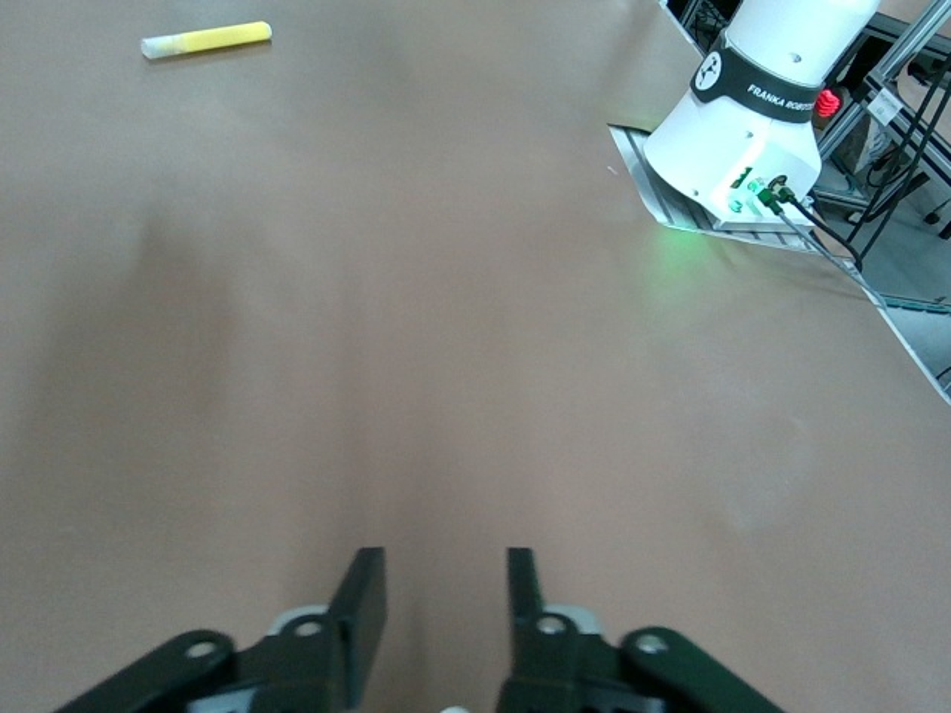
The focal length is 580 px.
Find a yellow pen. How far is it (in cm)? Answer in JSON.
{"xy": [199, 40], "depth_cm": 55.3}
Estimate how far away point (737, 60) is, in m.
0.556
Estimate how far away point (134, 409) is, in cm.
32.1
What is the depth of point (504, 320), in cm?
45.6
